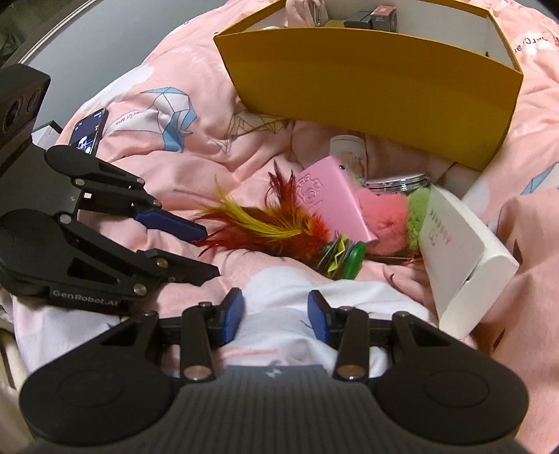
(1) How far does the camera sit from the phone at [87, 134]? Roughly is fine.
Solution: 25 centimeters
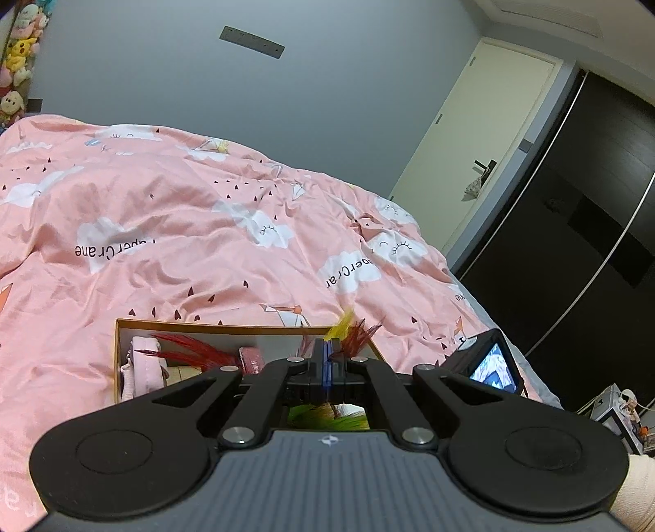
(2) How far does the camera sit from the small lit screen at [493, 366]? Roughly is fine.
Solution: 19 centimeters
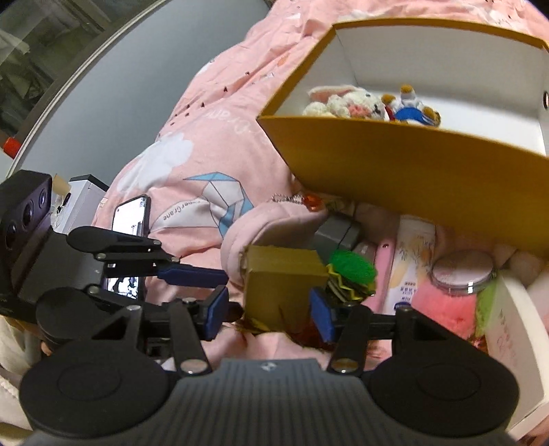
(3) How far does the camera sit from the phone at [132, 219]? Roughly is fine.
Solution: 28 centimeters
